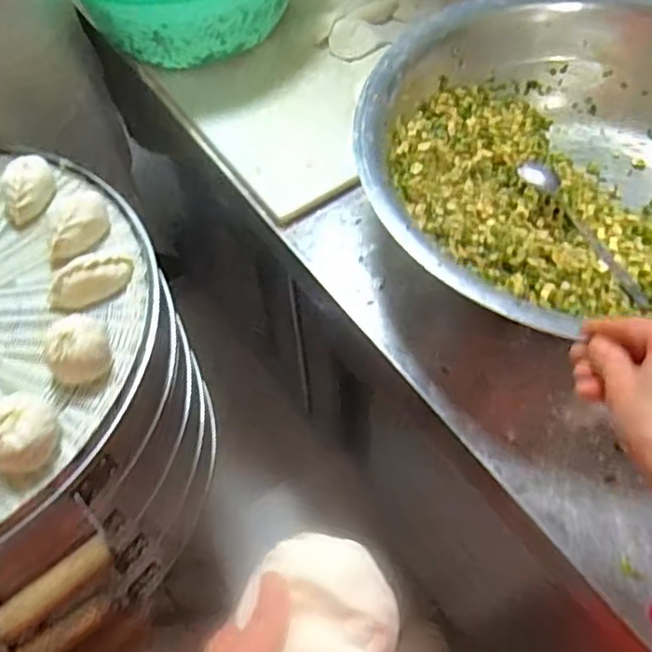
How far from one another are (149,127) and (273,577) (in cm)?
123.4

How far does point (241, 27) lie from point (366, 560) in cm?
70.3

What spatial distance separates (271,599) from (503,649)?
0.926 m

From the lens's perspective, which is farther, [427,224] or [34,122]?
[34,122]

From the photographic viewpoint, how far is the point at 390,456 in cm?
127.9

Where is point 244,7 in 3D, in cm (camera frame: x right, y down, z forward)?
(-10.3, -40.4, 81.4)

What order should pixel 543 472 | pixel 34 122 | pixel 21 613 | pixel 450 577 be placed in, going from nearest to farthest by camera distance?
pixel 21 613 < pixel 543 472 < pixel 34 122 < pixel 450 577

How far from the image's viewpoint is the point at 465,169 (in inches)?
28.94

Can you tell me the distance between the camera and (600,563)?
0.599 m

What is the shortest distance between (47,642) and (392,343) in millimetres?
457

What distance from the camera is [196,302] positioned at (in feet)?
5.319

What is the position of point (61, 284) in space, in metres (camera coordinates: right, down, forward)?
(-0.280, -0.044, 0.687)

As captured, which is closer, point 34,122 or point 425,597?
point 34,122

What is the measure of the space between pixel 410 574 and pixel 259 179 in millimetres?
823

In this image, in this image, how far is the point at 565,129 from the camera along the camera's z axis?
32.71 inches

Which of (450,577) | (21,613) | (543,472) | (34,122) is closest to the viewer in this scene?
(21,613)

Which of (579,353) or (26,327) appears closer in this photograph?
(579,353)

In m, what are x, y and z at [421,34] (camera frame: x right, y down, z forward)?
(0.107, -0.327, 0.731)

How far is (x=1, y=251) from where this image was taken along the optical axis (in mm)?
759

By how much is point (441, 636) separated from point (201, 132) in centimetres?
98.2

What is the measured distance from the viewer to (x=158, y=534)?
849 mm

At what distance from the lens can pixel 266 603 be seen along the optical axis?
40.3 centimetres

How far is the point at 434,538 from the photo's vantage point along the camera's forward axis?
125.2 cm
